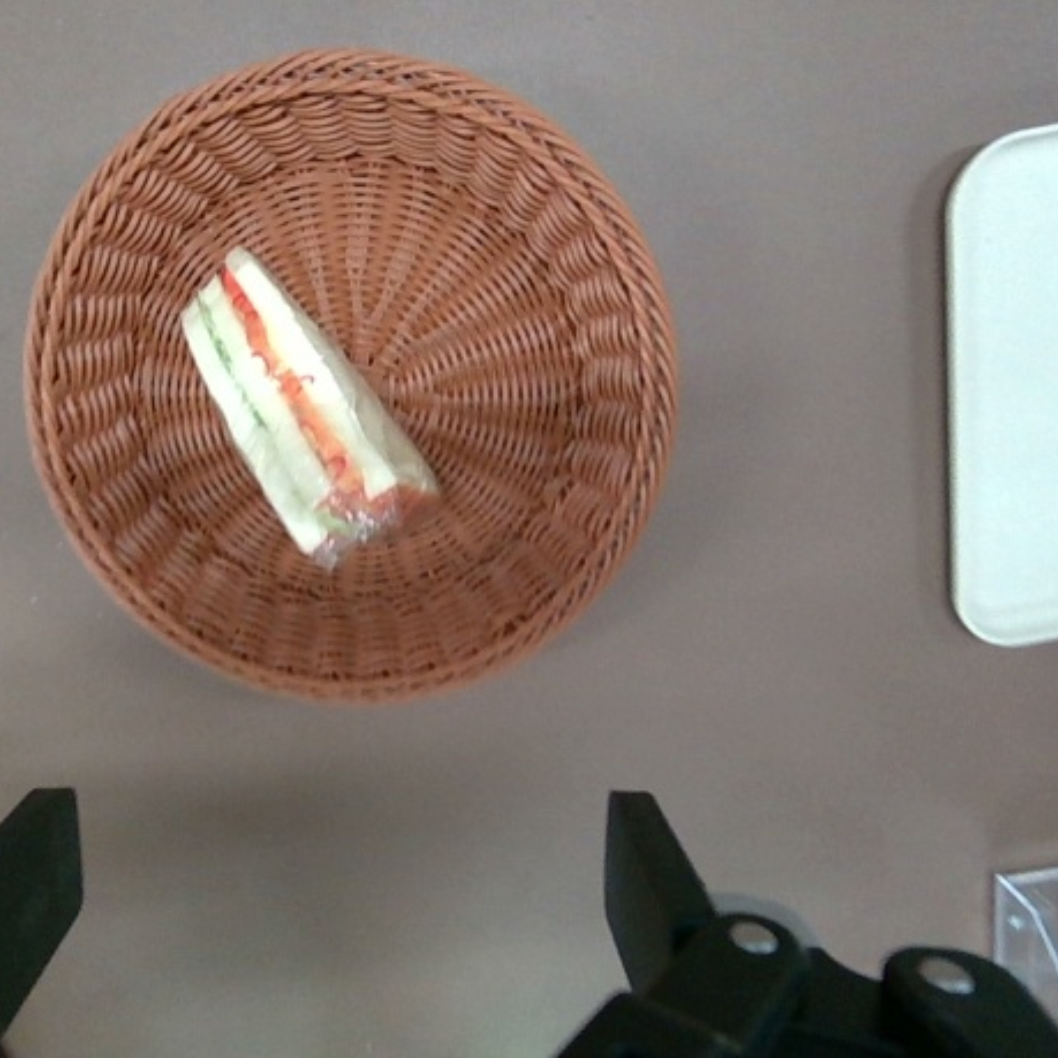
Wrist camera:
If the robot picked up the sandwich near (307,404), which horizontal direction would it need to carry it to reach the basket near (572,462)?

right

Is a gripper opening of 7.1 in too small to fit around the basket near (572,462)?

yes

